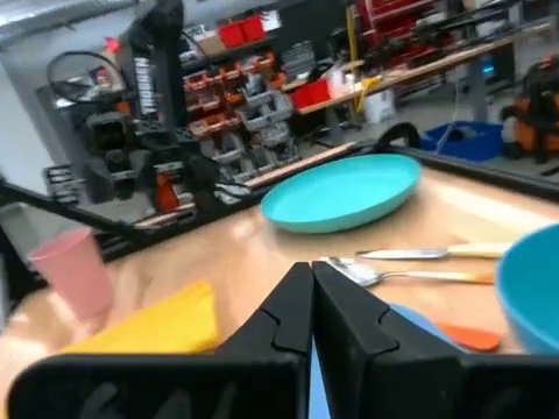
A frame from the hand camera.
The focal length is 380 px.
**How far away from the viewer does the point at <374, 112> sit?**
4.28 meters.

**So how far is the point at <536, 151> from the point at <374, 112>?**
2.09 meters.

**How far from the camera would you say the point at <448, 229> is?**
0.44 meters.

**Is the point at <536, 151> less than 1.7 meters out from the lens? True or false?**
False.

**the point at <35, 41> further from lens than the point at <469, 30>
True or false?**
True.

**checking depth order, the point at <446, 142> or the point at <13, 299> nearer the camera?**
The point at <13, 299>.

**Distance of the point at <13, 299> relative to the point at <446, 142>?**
2.74 meters.

